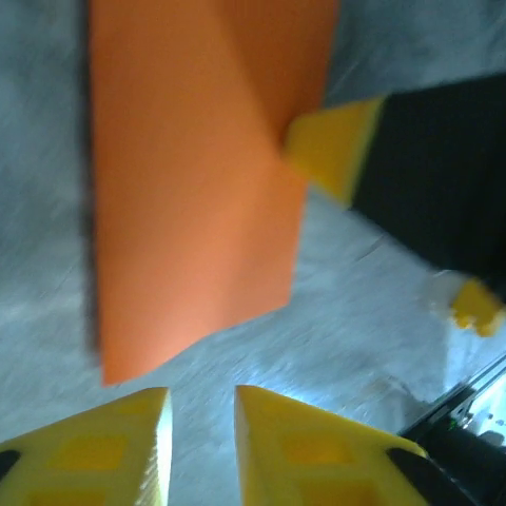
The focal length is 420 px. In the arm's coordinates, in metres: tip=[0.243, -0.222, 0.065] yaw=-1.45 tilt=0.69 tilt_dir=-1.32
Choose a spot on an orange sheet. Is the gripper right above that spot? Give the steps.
Orange sheet: at (200, 81)
Spot straight below the gripper: (101, 324)
Error right in the picture ≈ 0.039 m
Error up in the picture ≈ 0.070 m
Picture right, in the arm's axes = (cos(yaw), sin(yaw)) = (cos(-1.45), sin(-1.45)) = (0.121, -0.993)
Picture up, in the arm's axes = (-sin(yaw), cos(yaw)) = (0.993, 0.121)
Move = error right × picture right + error up × picture up = 0.039 × (0.121, -0.993) + 0.070 × (0.993, 0.121) = (0.074, -0.030) m
Target = tip + move = (0.243, -0.222) + (0.074, -0.030) = (0.317, -0.252) m
Length of the move = √(0.074² + (-0.030)²) = 0.080 m
Lined up (within 0.02 m)? 0.080 ≥ 0.02, so no
